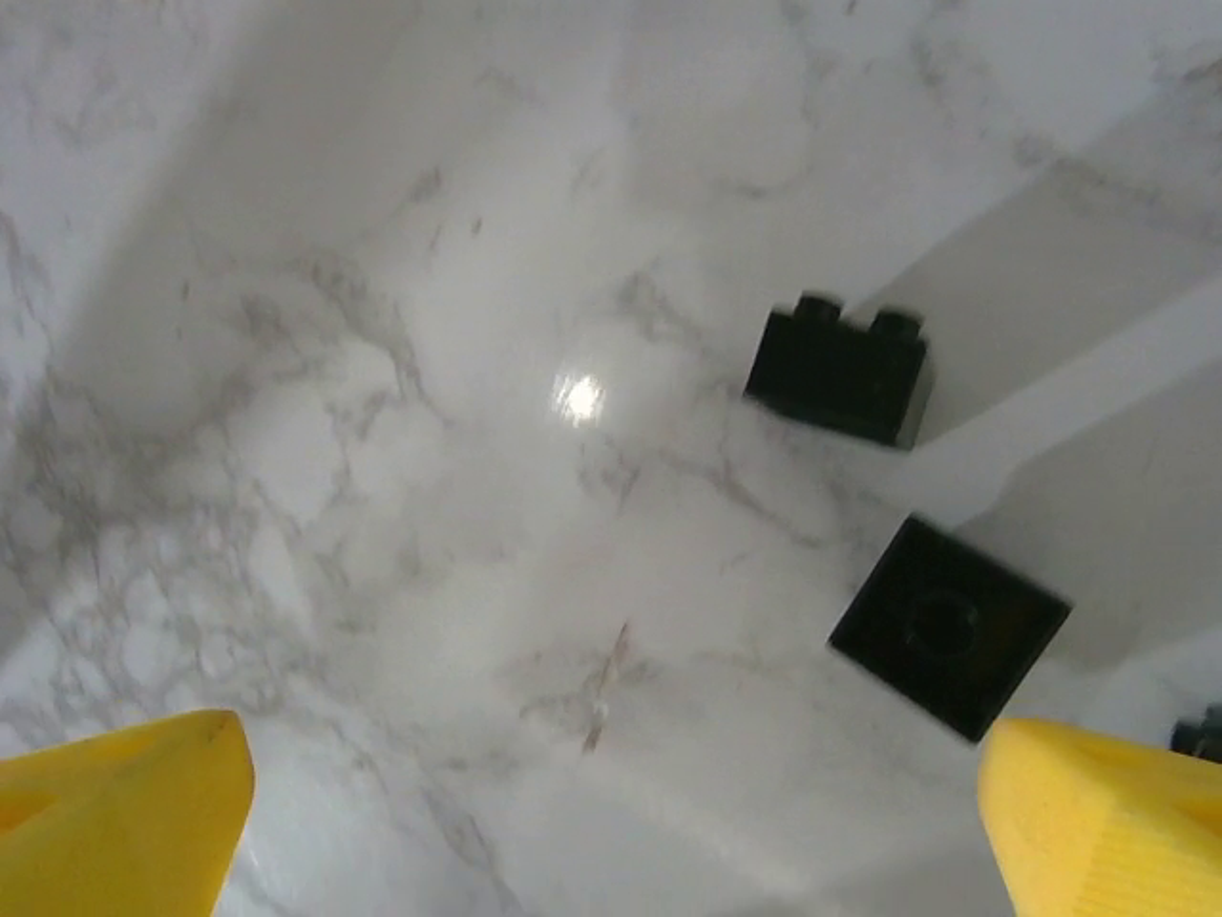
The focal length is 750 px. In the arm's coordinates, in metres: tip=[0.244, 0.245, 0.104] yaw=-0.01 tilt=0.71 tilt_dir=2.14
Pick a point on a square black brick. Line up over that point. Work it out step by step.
Square black brick: pixel (948, 625)
Going straight down, the gripper lands at: (785, 672)
Error right in the picture ≈ 0.036 m
Error up in the picture ≈ 0.012 m
Picture right, in the arm's axes = (cos(yaw), sin(yaw)) = (cos(-0.01), sin(-0.01)) = (1.000, -0.010)
Picture up, in the arm's axes = (-sin(yaw), cos(yaw)) = (0.010, 1.000)
Move = error right * picture right + error up * picture up = 0.036 * (1.000, -0.010) + 0.012 * (0.010, 1.000) = (0.036, 0.012) m
Target = tip + move = (0.244, 0.245) + (0.036, 0.012) = (0.280, 0.257) m
Length of the move = sqrt(0.036^2 + 0.012^2) = 0.038 m
Lined up before the move (within 0.02 m)? 0.038 >= 0.02, so no
